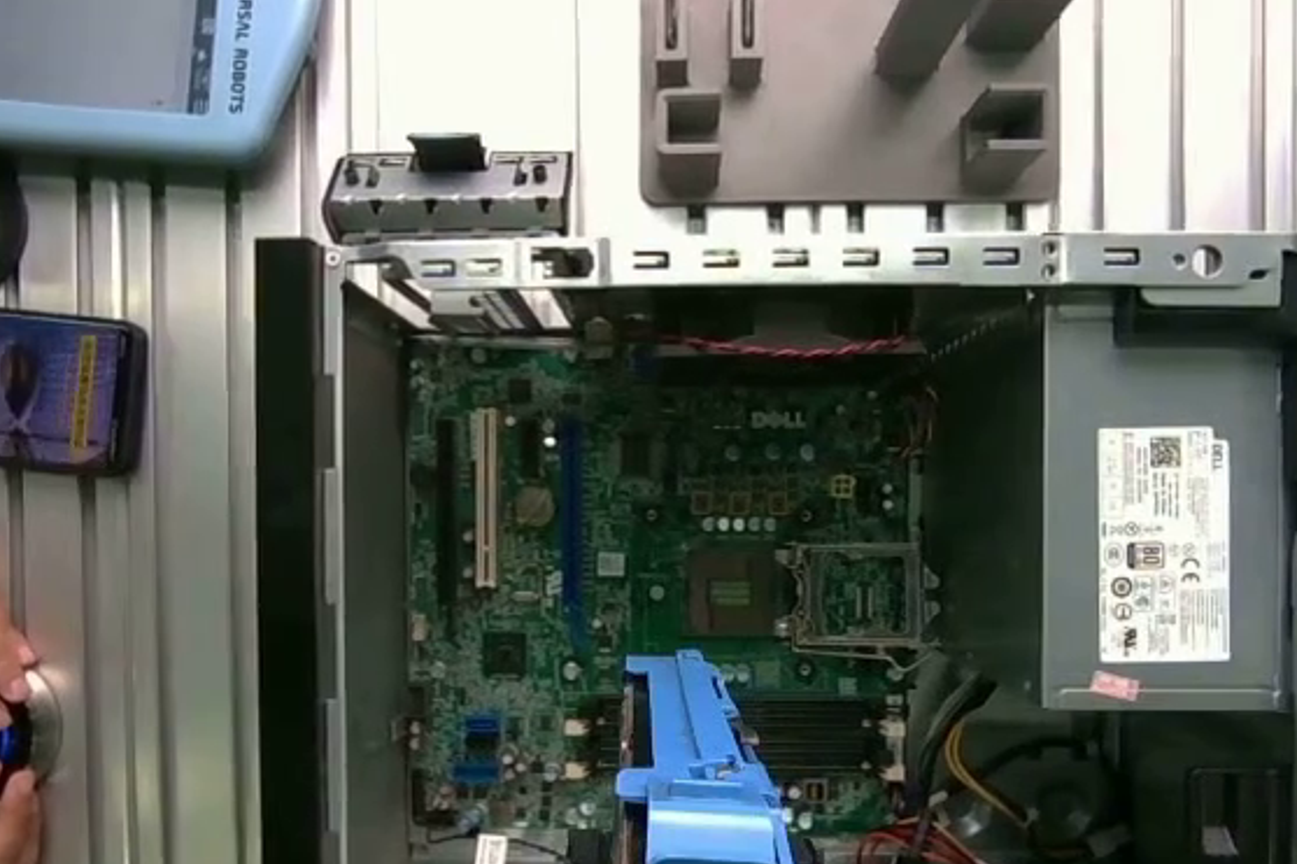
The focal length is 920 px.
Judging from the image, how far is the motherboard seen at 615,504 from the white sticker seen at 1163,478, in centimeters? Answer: roughly 23.7 cm
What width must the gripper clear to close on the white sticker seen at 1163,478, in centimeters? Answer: Around 4.2 cm across.
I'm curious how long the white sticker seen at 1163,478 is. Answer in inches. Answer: Looks like 3.0 in.
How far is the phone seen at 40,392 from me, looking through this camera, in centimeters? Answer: Its depth is about 46.7 cm.
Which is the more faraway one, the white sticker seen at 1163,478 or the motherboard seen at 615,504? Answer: The motherboard, by depth.
